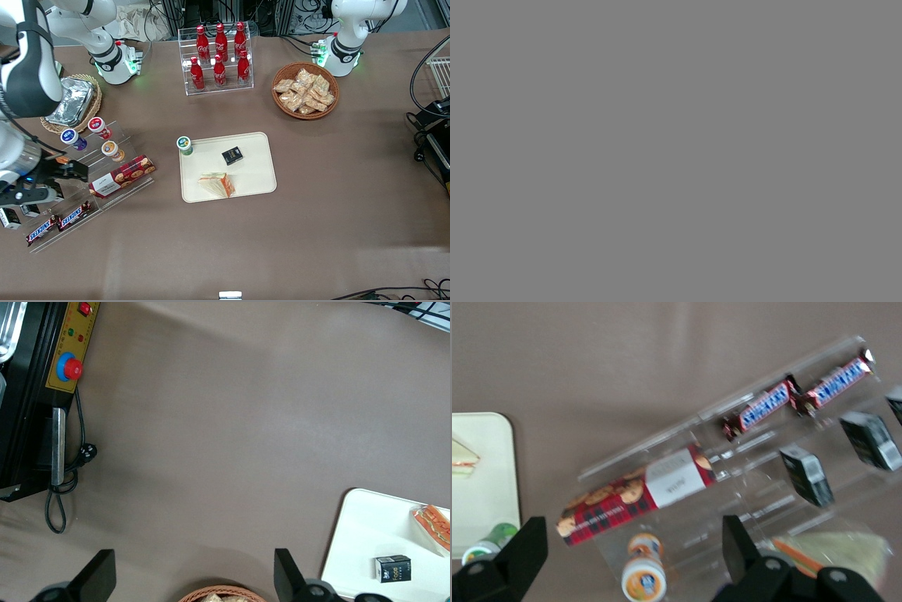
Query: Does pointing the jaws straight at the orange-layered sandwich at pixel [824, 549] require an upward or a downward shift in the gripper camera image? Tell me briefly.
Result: Down.
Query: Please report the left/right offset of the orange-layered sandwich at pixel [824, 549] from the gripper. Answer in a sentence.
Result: I'd say 20.6 cm to the right.
